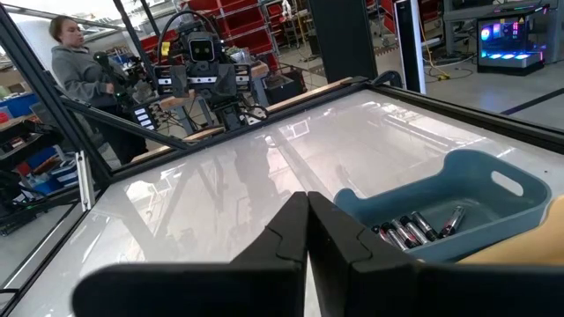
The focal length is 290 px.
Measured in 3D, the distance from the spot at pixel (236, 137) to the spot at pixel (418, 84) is 2.477 meters.
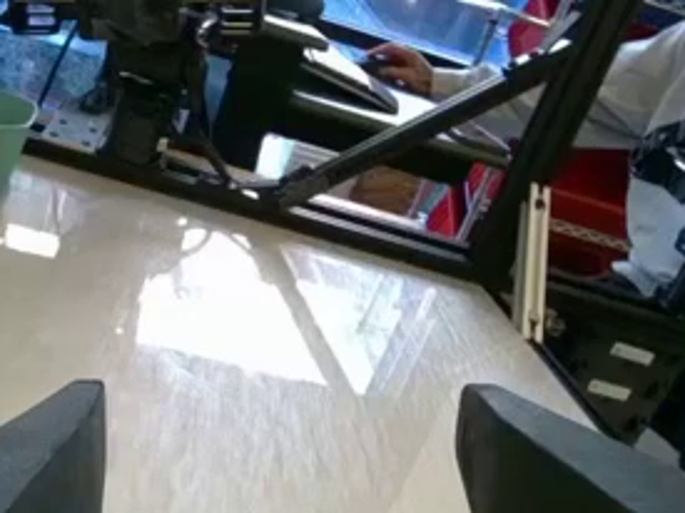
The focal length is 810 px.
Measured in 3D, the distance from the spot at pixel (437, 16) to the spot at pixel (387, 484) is 2.980 meters.
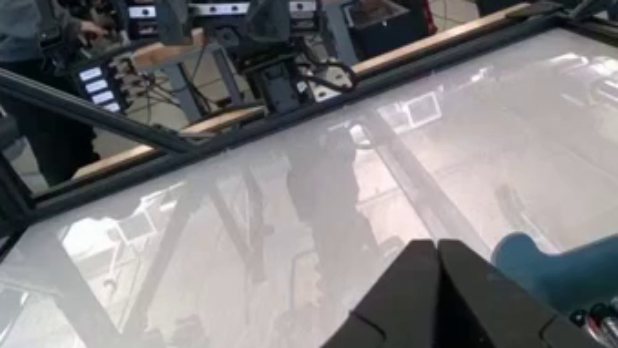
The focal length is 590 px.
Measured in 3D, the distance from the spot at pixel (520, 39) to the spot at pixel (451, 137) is 0.313 meters.
